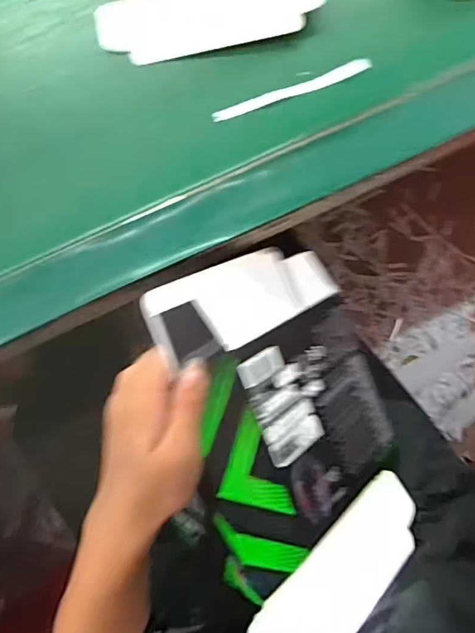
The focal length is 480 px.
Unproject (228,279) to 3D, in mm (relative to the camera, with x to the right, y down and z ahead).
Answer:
(-7, -36, 431)

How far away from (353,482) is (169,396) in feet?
0.682

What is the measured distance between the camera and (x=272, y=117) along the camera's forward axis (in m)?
0.436

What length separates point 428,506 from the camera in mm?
478

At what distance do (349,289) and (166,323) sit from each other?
34.25 inches

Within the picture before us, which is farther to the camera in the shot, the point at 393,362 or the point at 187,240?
the point at 393,362

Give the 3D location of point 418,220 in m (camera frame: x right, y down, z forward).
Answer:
(0.450, -0.241, 1.128)

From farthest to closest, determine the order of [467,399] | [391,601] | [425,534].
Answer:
[467,399] > [425,534] > [391,601]

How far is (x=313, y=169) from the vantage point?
1.330 ft

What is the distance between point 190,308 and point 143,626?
23.6 centimetres

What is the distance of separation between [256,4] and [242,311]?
0.945 feet

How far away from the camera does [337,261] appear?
3.783 ft

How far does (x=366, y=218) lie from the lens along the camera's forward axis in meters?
1.149

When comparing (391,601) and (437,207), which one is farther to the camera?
(437,207)

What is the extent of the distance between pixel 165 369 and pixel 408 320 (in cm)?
89.4

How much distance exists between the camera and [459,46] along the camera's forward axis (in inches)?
16.70

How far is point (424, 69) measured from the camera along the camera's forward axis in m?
0.425

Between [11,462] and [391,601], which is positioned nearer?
[391,601]

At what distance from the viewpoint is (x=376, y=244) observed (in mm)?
1172

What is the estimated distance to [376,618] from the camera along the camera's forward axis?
0.403 metres

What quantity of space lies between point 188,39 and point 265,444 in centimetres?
37.5

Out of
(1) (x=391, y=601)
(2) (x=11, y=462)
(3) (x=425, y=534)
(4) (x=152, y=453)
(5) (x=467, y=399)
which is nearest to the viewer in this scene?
(4) (x=152, y=453)

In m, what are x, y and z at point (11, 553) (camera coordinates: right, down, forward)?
(-0.509, 0.533, 1.256)
